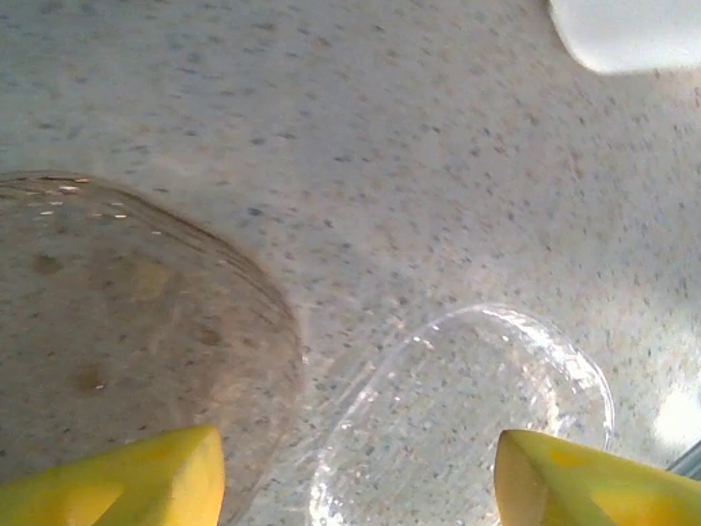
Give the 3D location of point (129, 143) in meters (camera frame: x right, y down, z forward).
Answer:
(-0.076, -0.042, 0.182)

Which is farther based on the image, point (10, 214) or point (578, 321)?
point (578, 321)

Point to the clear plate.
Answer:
(460,448)

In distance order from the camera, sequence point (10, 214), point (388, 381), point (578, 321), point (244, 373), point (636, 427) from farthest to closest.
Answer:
1. point (636, 427)
2. point (578, 321)
3. point (388, 381)
4. point (244, 373)
5. point (10, 214)

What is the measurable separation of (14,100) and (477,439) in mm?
238

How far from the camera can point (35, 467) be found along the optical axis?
0.19 m

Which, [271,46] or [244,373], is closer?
[271,46]

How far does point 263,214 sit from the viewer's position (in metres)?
0.20

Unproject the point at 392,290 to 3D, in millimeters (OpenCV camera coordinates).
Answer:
(18, 12, 226)

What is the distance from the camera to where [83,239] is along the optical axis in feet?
0.60

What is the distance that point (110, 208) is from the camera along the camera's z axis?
0.18m

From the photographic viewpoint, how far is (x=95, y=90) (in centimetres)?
17.5

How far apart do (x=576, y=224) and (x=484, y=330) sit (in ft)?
0.22

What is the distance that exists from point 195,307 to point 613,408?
226mm

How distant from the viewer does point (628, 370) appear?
0.28 metres

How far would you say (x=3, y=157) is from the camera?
17.1cm

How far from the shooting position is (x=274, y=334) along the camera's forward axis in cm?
21.3

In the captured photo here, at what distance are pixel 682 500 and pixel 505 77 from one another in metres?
0.19
